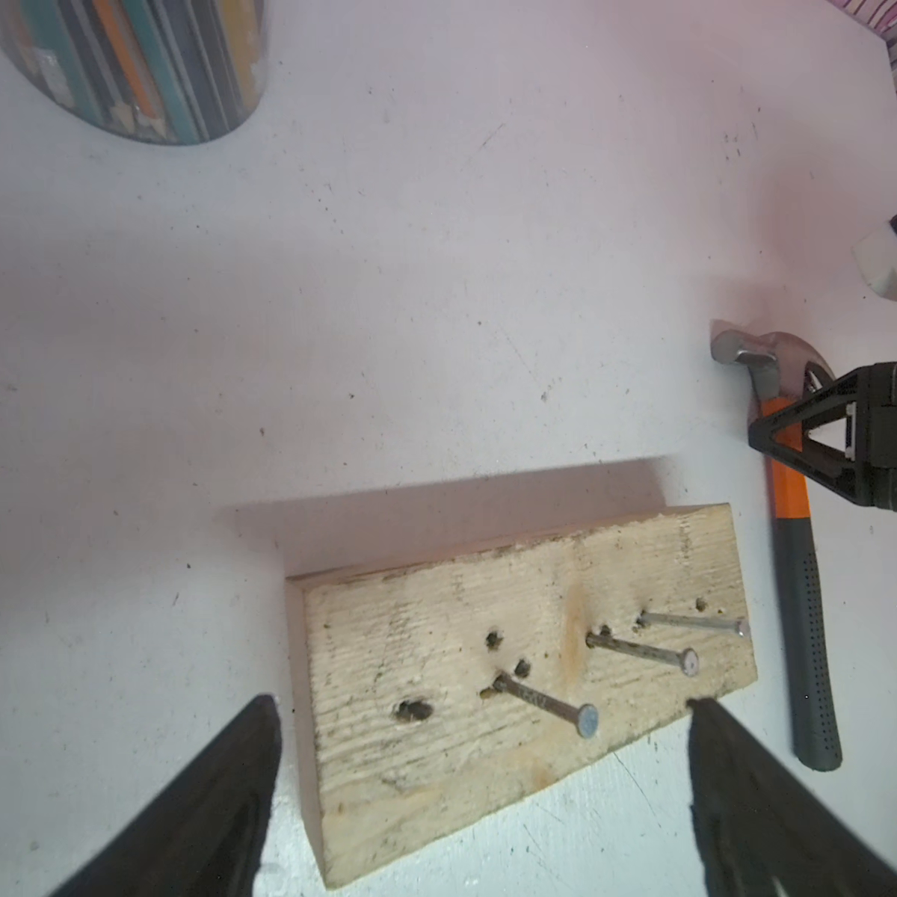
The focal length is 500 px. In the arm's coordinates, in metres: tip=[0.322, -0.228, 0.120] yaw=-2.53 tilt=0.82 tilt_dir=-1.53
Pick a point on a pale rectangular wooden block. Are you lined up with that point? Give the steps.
Pale rectangular wooden block: at (417, 621)
Going straight down, the gripper lands at: (366, 659)
Offset right in the image ≈ 0.016 m
Offset up in the image ≈ 0.009 m
Image right, in the arm's axes = (cos(yaw), sin(yaw)) = (cos(-2.53), sin(-2.53)) = (-0.819, -0.574)
Image up, in the arm's axes = (-sin(yaw), cos(yaw)) = (0.574, -0.819)
Move = offset right · image right + offset up · image up = 0.016 · (-0.819, -0.574) + 0.009 · (0.574, -0.819) = (-0.008, -0.017) m
Target = tip + move = (0.322, -0.228) + (-0.008, -0.017) = (0.314, -0.245) m
Distance to move = √((-0.008)² + (-0.017)²) = 0.019 m
Lined up (within 0.02 m)? 0.019 < 0.02, so yes
